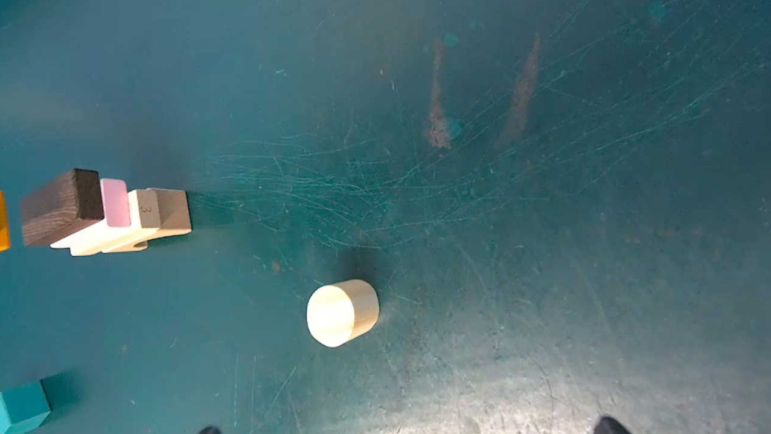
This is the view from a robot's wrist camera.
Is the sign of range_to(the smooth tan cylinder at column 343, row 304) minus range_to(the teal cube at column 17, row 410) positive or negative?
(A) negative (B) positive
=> A
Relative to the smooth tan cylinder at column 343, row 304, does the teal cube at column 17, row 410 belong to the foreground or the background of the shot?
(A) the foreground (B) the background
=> B
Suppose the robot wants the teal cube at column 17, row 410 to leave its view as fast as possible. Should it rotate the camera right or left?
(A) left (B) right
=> B
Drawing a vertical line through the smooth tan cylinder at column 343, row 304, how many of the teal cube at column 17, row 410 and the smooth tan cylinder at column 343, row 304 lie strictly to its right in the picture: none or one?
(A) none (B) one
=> A
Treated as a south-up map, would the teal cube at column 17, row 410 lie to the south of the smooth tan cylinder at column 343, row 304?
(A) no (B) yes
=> A
